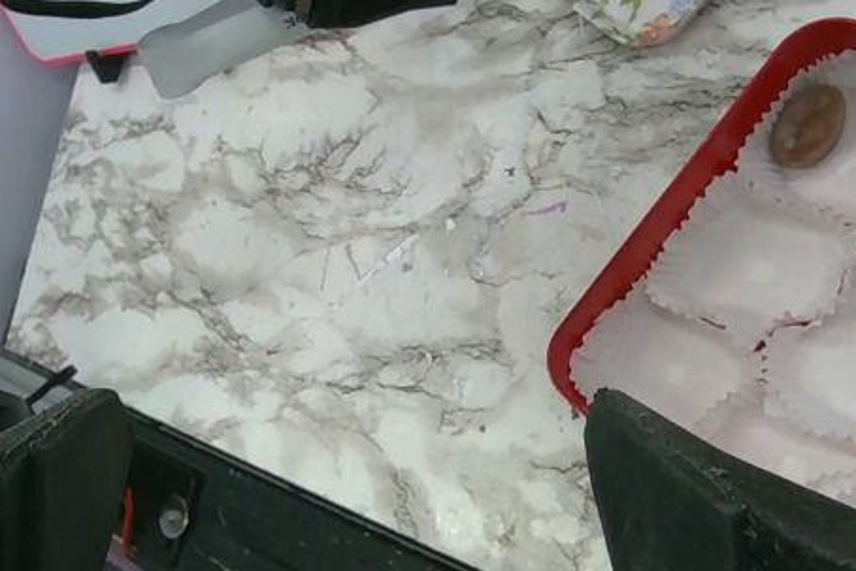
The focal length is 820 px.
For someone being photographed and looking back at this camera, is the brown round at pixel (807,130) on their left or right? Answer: left
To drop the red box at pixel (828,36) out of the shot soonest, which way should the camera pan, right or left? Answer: left
